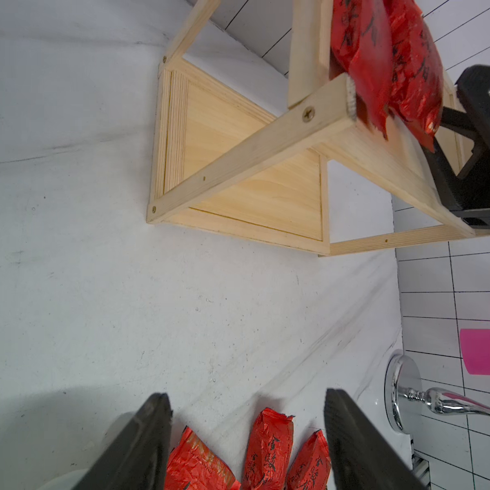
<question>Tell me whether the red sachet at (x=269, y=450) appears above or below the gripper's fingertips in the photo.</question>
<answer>below</answer>
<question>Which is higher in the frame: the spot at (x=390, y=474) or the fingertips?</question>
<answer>the fingertips</answer>
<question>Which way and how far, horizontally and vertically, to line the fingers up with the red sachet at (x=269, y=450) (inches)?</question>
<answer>right by 1.3in, down by 9.9in</answer>
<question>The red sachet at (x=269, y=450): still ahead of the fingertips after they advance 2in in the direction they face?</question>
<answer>yes</answer>
